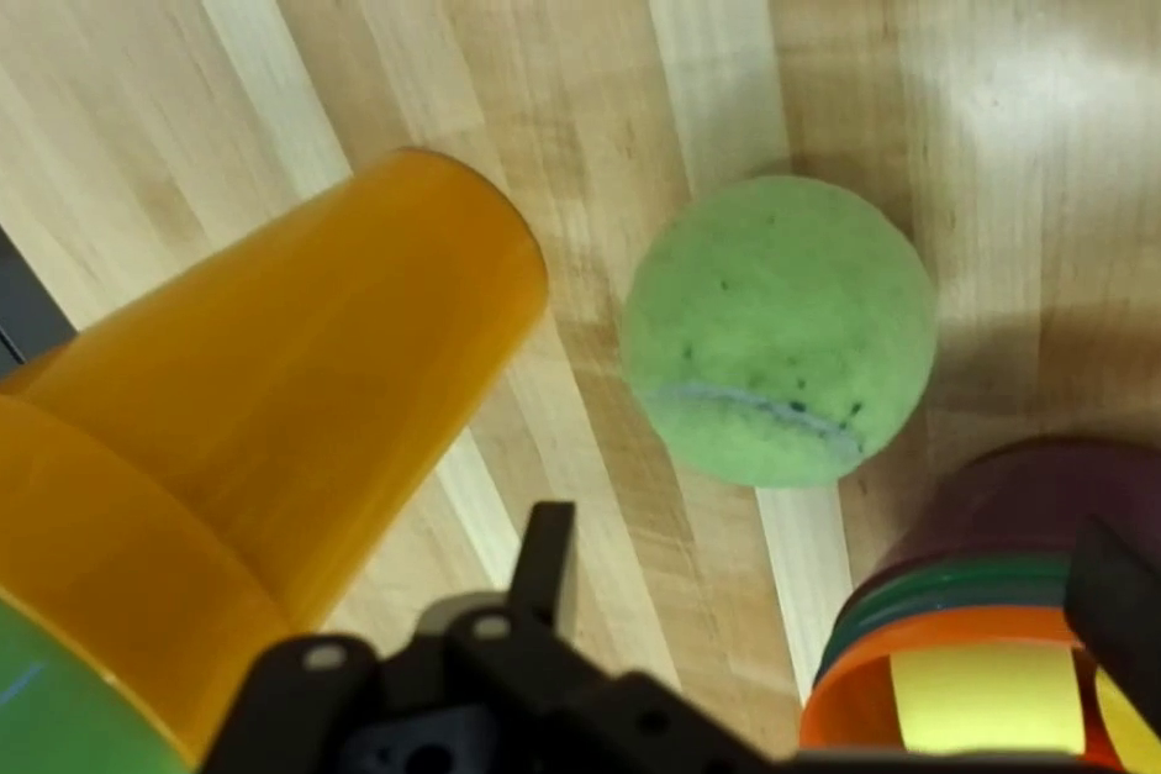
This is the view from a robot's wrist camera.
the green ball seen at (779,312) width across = 6.0 centimetres
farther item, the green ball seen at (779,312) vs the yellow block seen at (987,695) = the yellow block
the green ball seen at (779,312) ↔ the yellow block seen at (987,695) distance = 9.3 centimetres
